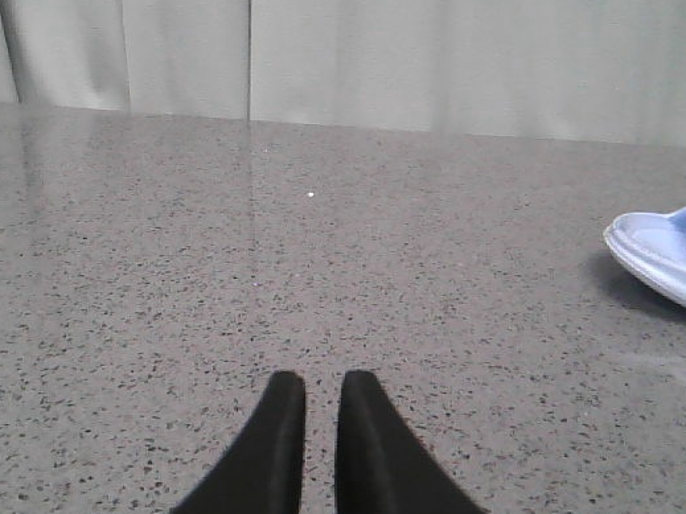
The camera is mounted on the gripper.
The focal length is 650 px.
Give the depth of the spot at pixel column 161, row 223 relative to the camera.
40 cm
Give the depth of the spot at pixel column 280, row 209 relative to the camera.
43 cm
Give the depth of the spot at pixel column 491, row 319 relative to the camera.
31 cm
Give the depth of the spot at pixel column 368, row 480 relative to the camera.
8 cm
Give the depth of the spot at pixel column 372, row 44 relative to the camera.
58 cm
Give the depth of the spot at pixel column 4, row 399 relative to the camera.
24 cm
